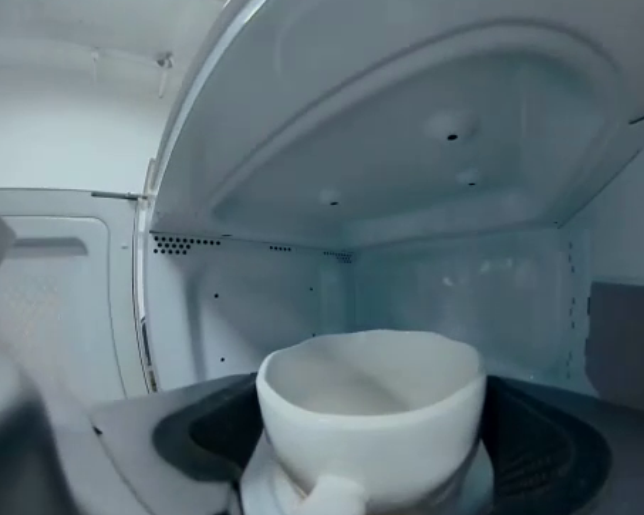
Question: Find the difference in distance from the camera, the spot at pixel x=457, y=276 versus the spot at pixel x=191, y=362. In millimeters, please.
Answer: 49

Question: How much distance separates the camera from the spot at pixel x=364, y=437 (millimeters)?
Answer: 45

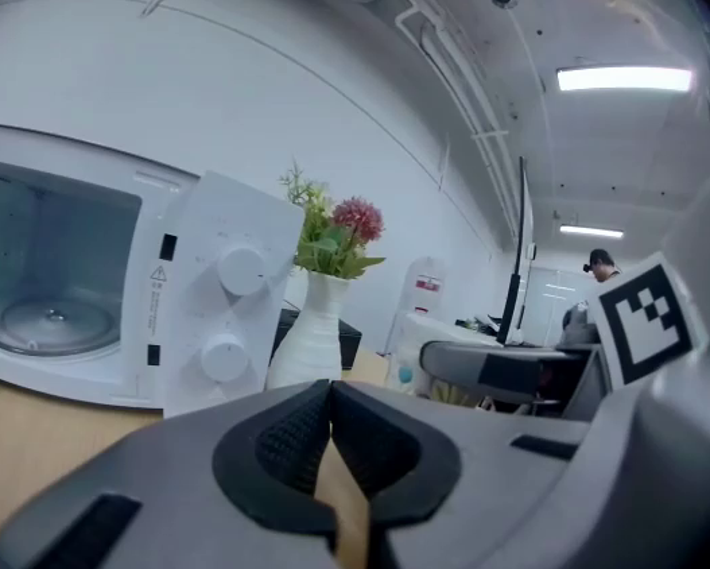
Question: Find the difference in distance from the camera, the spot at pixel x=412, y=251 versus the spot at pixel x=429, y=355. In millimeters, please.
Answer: 1684

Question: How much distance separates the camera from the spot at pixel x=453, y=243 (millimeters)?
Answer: 2421

